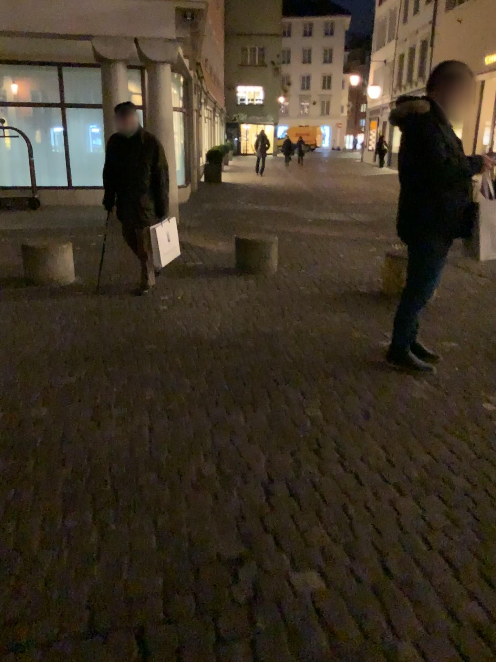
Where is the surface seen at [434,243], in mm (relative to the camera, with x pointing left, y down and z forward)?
(-1082, -466, 3150)

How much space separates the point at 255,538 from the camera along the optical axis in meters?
1.90

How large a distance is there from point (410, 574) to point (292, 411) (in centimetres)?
119

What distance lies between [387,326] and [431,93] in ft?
5.92

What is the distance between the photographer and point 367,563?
1.79 m

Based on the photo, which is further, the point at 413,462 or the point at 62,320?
the point at 62,320

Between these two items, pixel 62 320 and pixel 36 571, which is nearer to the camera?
pixel 36 571

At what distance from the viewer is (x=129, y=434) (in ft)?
8.54

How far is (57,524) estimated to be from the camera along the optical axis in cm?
197

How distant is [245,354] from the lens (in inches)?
144

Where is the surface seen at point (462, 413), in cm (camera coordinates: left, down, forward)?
(-112, 47, 283)

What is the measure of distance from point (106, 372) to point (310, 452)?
148 cm

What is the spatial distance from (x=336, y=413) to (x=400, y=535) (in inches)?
37.2

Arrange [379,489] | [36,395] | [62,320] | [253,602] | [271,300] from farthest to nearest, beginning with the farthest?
[271,300]
[62,320]
[36,395]
[379,489]
[253,602]

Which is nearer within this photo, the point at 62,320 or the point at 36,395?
the point at 36,395

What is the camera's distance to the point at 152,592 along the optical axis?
166 centimetres

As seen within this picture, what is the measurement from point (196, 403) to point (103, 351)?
1.06 metres

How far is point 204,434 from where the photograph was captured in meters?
2.61

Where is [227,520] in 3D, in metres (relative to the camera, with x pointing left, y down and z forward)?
(0.07, 0.72, 2.00)

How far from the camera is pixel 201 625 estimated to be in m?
1.54

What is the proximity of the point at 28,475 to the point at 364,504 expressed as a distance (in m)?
1.37

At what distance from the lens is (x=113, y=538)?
191 centimetres

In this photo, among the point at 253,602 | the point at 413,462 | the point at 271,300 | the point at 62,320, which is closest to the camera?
the point at 253,602
